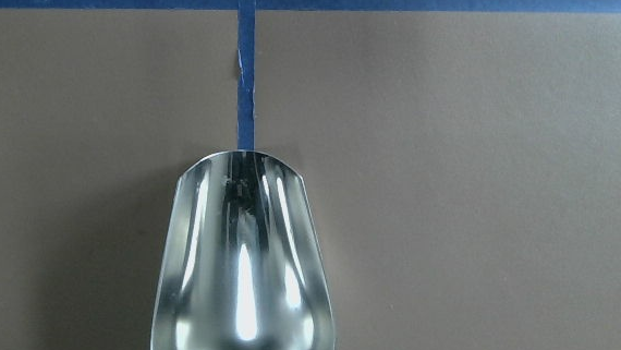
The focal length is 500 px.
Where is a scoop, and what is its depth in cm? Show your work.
Pixel: (244, 302)
Opposite edges: (162, 261), (320, 261)
Size in the image = 320 - 162 = 158 px
True size ≈ 8.9 cm
Depth = focal length * true size / size in the image = 500 * 8.9 / 158 = 28.2 cm
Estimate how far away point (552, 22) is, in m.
0.31
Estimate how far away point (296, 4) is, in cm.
30.2
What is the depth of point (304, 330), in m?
0.28
